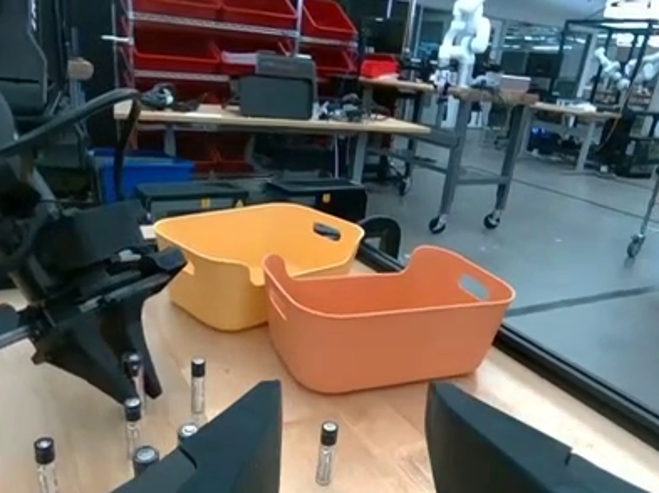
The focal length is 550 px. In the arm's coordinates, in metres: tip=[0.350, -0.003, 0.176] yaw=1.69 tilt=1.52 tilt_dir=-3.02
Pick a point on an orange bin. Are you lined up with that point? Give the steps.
Orange bin: at (366, 329)
Where the gripper would land if lowered vertically: below the image
Error right in the image ≈ 0.038 m
Error up in the image ≈ 0.283 m
Image right, in the arm's axes = (cos(yaw), sin(yaw)) = (cos(1.69), sin(1.69)) = (-0.119, 0.993)
Image up, in the arm's axes = (-sin(yaw), cos(yaw)) = (-0.993, -0.119)
Move = error right × image right + error up × image up = 0.038 × (-0.119, 0.993) + 0.283 × (-0.993, -0.119) = (-0.286, 0.004) m
Goal = tip + move = (0.350, -0.003) + (-0.286, 0.004) = (0.064, 0.001) m
Distance to move = √((-0.286)² + 0.004²) = 0.286 m
Lined up (within 0.02 m)? 0.286 ≥ 0.02, so no
